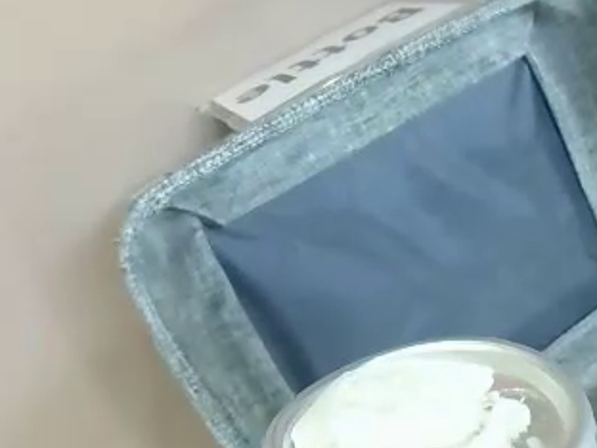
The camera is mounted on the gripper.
The point at (414, 284): less than 200 millimetres from camera?
A) Yes
B) No
B) No
Is the point at (79, 106) more distant from the camera than 240 millimetres?
A) No
B) Yes
B) Yes
Which of the point at (494, 180) and the point at (360, 397) is at the front, depth-wise?
A) the point at (494, 180)
B) the point at (360, 397)
B) the point at (360, 397)
Depth reading at the point at (211, 349)?
A) 2625 millimetres
B) 303 millimetres
C) 1277 millimetres
D) 622 millimetres
B) 303 millimetres
